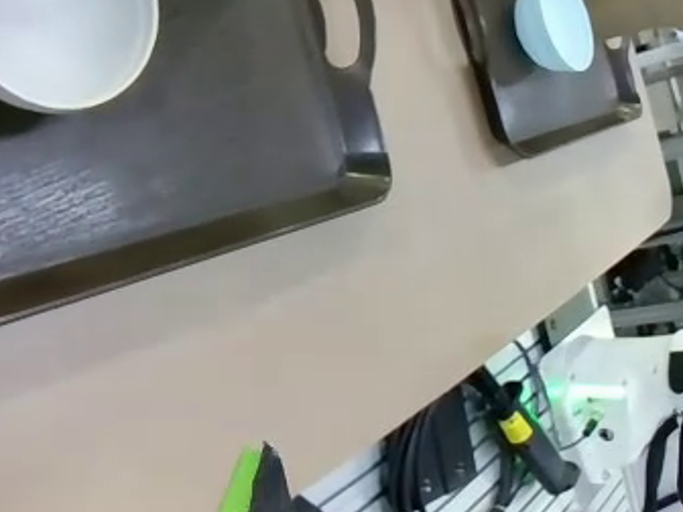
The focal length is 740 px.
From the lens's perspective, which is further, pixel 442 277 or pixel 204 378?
pixel 442 277

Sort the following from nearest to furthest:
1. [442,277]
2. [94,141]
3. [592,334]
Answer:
[94,141] < [442,277] < [592,334]

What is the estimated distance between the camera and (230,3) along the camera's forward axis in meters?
0.500

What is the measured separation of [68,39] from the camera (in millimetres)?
363

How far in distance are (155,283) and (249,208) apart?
3.53 inches

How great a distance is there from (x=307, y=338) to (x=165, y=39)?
0.775 ft

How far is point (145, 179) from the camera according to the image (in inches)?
16.88

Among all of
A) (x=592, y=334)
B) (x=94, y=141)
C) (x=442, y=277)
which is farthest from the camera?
(x=592, y=334)

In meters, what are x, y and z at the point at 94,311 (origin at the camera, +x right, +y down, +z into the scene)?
(-0.139, 0.033, 0.399)

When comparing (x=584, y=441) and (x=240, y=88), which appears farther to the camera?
(x=584, y=441)

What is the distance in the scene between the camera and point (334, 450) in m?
0.543

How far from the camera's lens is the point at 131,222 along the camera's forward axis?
0.415m

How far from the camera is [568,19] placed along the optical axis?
2.602ft

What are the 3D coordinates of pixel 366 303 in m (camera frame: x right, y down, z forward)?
(0.020, 0.040, 0.608)

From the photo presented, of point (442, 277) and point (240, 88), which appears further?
point (442, 277)

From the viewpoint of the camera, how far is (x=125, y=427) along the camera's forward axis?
1.332 feet

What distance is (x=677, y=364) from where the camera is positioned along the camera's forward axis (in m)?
0.870

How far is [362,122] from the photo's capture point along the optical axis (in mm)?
575

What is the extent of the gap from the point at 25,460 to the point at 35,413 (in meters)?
0.025

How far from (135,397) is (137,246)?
0.285ft

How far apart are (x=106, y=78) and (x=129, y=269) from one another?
10.8cm

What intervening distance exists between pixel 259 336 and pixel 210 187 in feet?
0.354

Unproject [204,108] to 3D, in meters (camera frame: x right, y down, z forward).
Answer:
(-0.092, -0.095, 0.475)
